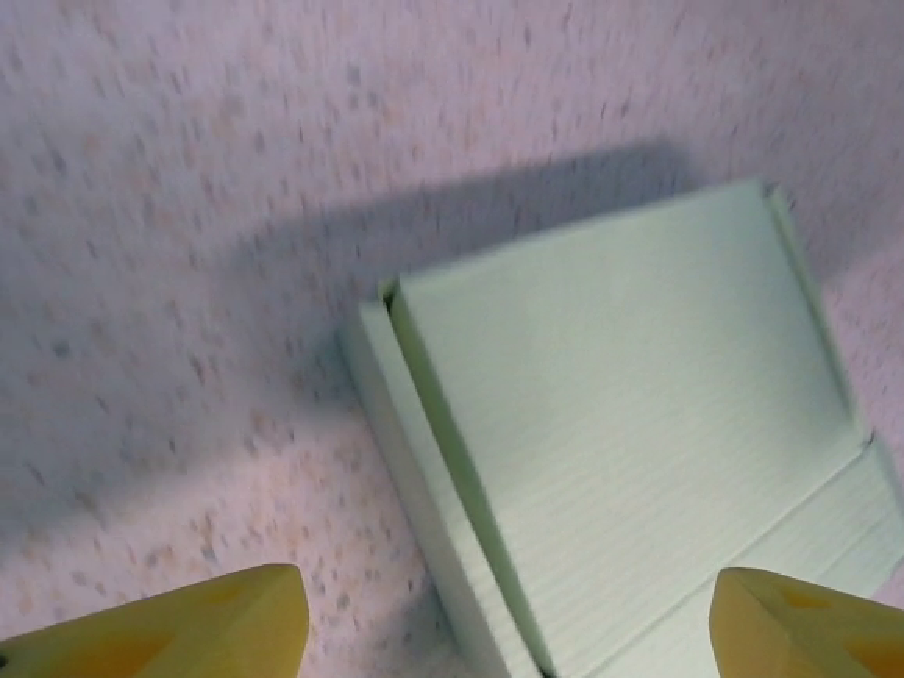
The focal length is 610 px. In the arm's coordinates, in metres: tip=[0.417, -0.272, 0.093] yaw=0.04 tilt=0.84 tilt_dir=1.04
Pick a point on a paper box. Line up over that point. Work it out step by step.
Paper box: pixel (609, 402)
Going straight down, the gripper lands at: (354, 555)
Gap right in the picture ≈ 0.053 m
Gap up in the picture ≈ 0.039 m
Picture right, in the arm's axes = (cos(yaw), sin(yaw)) = (cos(0.04), sin(0.04)) = (0.999, 0.040)
Picture up, in the arm's axes = (-sin(yaw), cos(yaw)) = (-0.040, 0.999)
Move = gap right × picture right + gap up × picture up = 0.053 × (0.999, 0.040) + 0.039 × (-0.040, 0.999) = (0.051, 0.041) m
Goal = tip + move = (0.417, -0.272) + (0.051, 0.041) = (0.468, -0.231) m
Distance to move = √(0.051² + 0.041²) = 0.065 m
Lined up to begin with (within 0.02 m)? 0.065 ≥ 0.02, so no
